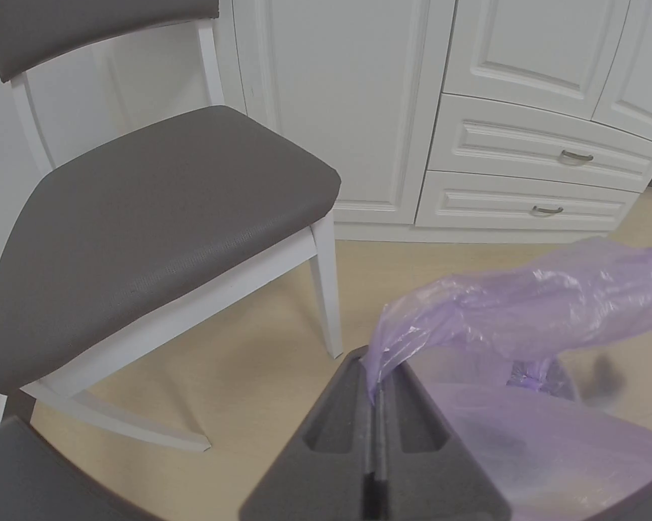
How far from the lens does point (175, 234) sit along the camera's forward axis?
18.4 cm

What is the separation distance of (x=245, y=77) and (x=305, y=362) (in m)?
0.594

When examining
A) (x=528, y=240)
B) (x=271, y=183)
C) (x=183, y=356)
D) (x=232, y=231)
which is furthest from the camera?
(x=528, y=240)

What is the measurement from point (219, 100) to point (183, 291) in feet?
1.329

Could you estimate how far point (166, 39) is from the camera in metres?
0.367

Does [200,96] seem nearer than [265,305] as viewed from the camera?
Yes

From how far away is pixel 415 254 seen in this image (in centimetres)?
72.5

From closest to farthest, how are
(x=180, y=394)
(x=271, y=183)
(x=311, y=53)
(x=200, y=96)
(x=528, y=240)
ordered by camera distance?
(x=271, y=183), (x=311, y=53), (x=200, y=96), (x=180, y=394), (x=528, y=240)

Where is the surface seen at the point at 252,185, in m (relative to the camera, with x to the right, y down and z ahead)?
(-0.065, -0.064, 0.220)

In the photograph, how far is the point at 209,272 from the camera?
188mm

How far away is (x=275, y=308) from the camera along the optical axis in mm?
646

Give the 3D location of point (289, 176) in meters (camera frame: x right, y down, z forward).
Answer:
(-0.034, -0.075, 0.229)

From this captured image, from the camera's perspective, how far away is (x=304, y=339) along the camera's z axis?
0.588 metres

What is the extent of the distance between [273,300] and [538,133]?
0.748m

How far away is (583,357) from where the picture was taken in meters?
0.446

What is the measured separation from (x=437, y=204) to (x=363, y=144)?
0.824 feet

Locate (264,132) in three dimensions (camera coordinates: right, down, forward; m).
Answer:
(-0.083, -0.158, 0.305)

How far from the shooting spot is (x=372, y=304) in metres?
0.636

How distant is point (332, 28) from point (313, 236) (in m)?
0.379

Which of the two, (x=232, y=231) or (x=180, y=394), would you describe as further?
(x=180, y=394)

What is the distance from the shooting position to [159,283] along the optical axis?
0.555 ft

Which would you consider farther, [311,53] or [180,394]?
[180,394]

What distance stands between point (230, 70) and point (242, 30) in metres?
0.082
